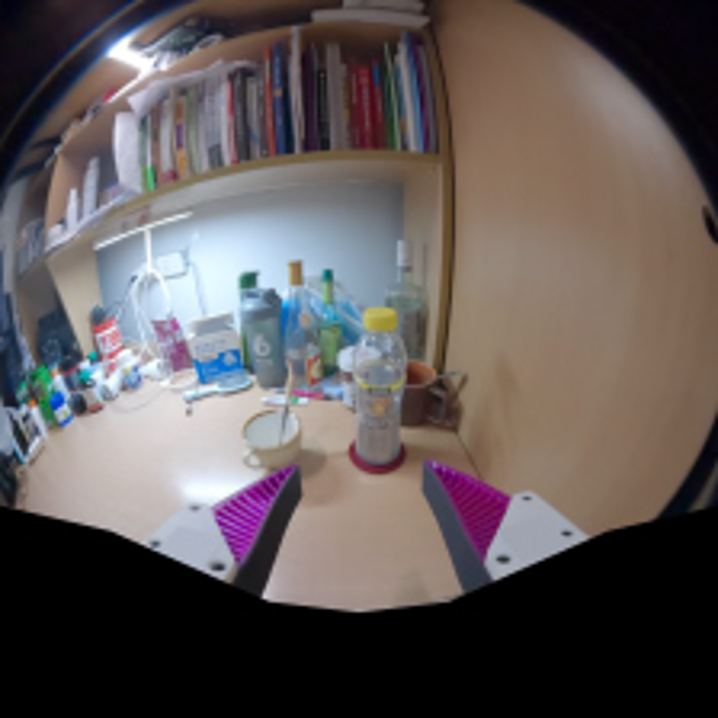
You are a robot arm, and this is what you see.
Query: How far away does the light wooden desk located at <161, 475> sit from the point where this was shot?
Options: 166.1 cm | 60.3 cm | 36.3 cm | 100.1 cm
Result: 36.3 cm
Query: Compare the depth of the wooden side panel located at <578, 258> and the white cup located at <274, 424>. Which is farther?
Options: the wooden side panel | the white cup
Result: the white cup
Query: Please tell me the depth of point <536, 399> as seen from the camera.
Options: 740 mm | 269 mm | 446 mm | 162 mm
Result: 269 mm
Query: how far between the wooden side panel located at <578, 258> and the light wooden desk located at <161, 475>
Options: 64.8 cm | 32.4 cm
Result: 64.8 cm
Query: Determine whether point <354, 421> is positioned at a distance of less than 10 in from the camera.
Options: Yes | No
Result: No
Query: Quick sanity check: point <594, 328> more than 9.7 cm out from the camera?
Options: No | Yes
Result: Yes
